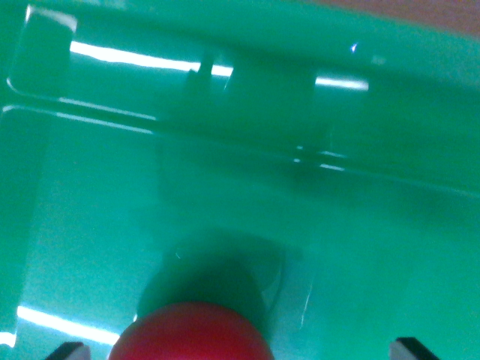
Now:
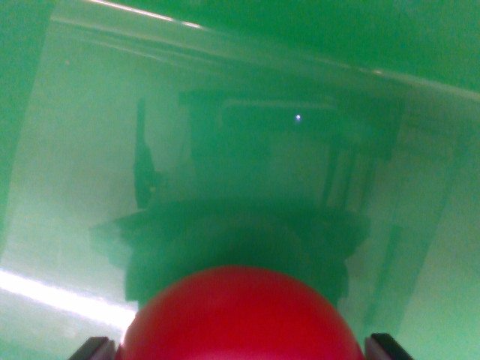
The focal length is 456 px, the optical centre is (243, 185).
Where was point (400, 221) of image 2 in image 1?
[315, 264]
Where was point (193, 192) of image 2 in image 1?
[165, 249]
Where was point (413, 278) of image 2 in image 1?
[327, 304]
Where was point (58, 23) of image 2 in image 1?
[66, 137]
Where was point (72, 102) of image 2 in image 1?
[77, 190]
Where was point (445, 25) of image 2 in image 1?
[336, 127]
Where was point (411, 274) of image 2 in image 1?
[325, 302]
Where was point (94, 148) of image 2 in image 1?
[94, 221]
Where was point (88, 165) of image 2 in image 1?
[89, 234]
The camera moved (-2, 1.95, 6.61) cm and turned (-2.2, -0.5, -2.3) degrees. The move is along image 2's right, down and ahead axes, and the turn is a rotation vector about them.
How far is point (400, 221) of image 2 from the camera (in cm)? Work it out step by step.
Same point in image 1: (315, 264)
Lens distortion: small
Corrected for the turn = (315, 264) rotated by (2.2, 0.5, 2.3) degrees = (316, 249)
Parallax in x = 316 − 400 = -84 px
Pixels from centre = 316 − 243 = 73 px
Depth = (focal length × move right − pixels from centre × move ahead) / parallax = (456 × (-2) − 73 × 6.61) / (-84) = (-912 − 482.53) / (-84) = -1394.53 / (-84) = 16.6 cm
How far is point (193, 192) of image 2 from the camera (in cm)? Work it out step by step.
Same point in image 1: (165, 249)
Lens distortion: small
Corrected for the turn = (165, 249) rotated by (2.2, 0.5, 2.3) degrees = (167, 228)
Parallax in y = 228 − 192 = 36 px
Pixels from centre = 228 − 185 = 43 px
Depth = (focal length × move down − pixels from centre × move ahead) / parallax = (456 × 1.95 − 43 × 6.61) / 36 = (889.2 − 284.23) / 36 = 604.97 / 36 = 16.8 cm
